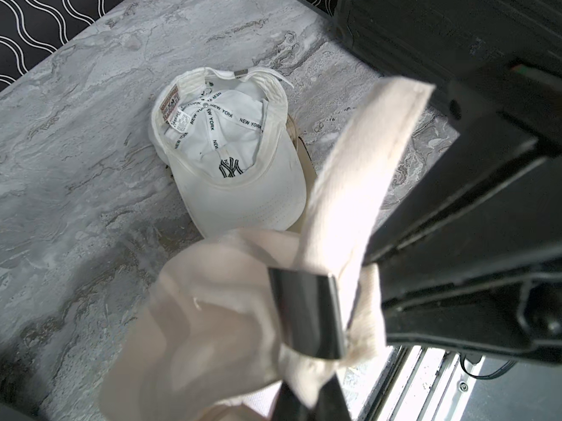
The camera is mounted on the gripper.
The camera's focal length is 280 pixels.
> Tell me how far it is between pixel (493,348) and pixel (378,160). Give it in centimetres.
about 6.6 centimetres
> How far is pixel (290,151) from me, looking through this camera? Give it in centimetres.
about 41.2 centimetres
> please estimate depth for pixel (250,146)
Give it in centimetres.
about 43.6 centimetres
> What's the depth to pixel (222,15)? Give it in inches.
about 21.5 inches
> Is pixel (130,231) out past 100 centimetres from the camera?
no
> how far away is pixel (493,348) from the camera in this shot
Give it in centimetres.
about 7.9 centimetres
